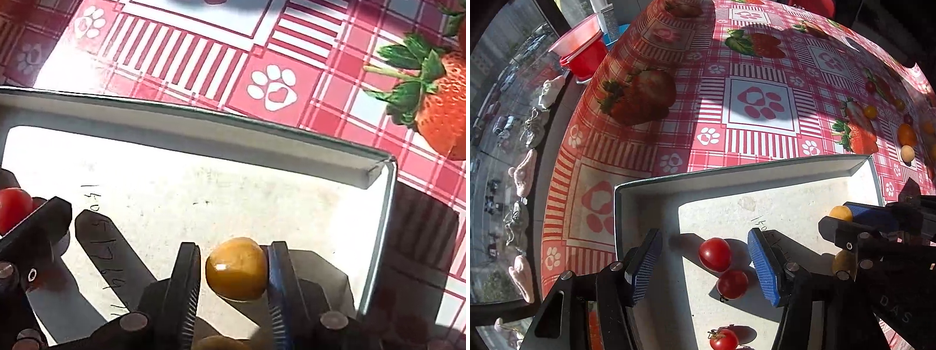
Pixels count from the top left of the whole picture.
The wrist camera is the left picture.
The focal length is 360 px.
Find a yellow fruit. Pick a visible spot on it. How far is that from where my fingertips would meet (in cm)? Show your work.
Where the fingertips would meet: at (233, 262), depth ≈ 12.9 cm
Yellow fruit: at (237, 268), depth ≈ 10.9 cm
Forward = object depth − fingertip depth = 10.9 − 12.9 = -2.0 cm
Right of the fingertips ≈ 0.1 cm
Down from the fingertips ≈ -0.4 cm
Straight-line distance = √(forward² + right² + down²) = √((-2.0)² + 0.1² + (-0.4)²) = 2.0 cm
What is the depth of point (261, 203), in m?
0.131
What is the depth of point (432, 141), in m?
0.124
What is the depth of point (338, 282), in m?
0.124
